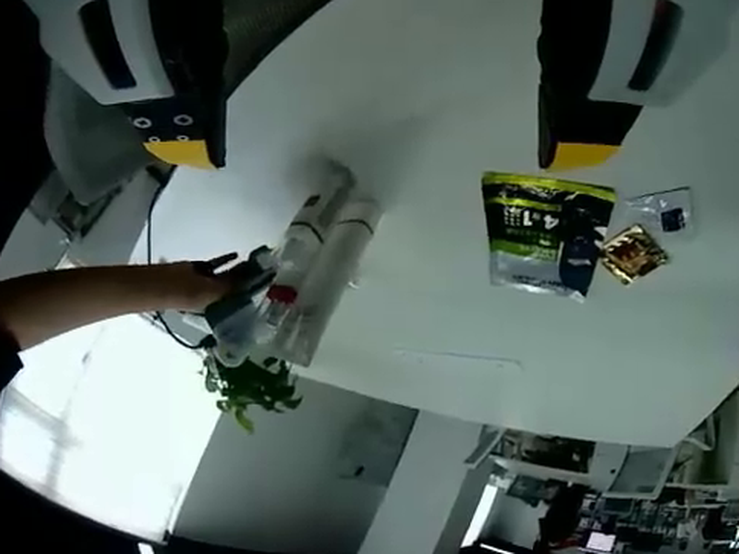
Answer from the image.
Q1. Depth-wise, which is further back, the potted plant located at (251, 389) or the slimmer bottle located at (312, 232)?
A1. the potted plant

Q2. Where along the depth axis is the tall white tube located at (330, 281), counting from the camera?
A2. 11.5 inches

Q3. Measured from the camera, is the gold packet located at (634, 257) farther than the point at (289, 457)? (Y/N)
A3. N

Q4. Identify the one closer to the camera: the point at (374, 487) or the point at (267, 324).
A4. the point at (267, 324)

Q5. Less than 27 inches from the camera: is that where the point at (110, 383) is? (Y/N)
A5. N

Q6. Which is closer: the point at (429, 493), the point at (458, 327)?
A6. the point at (458, 327)

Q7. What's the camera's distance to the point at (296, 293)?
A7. 12.2 inches

